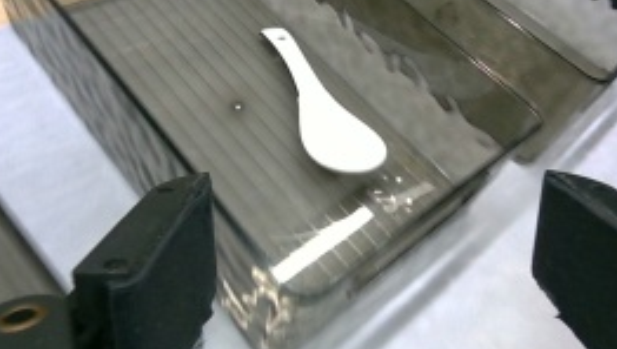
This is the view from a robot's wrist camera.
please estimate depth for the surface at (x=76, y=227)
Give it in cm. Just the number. 24
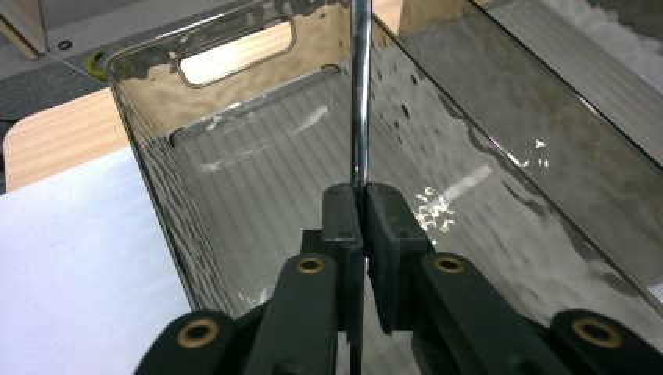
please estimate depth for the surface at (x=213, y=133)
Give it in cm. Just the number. 26
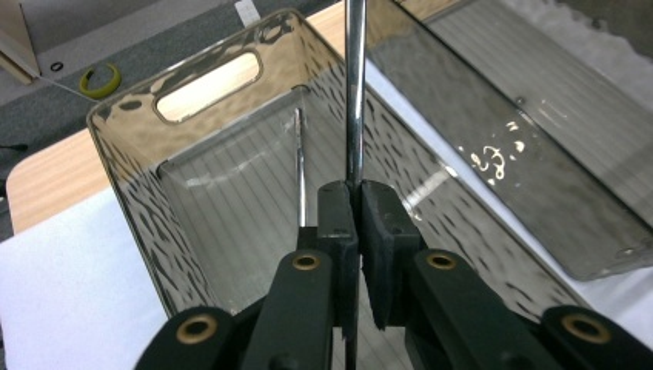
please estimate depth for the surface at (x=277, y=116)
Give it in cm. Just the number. 29
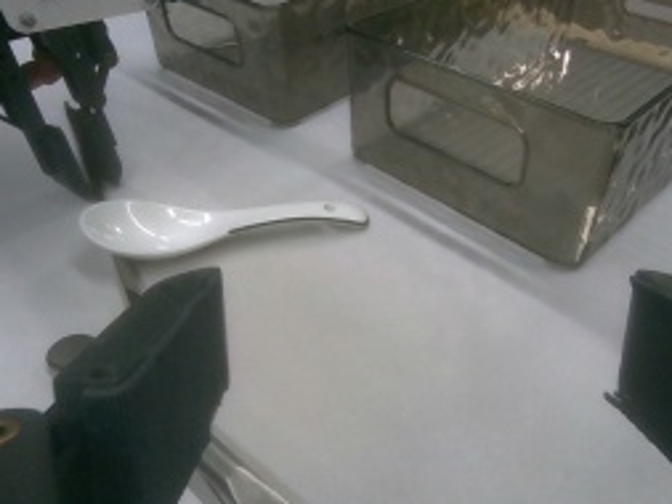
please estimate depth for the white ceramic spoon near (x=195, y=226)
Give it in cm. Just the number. 29
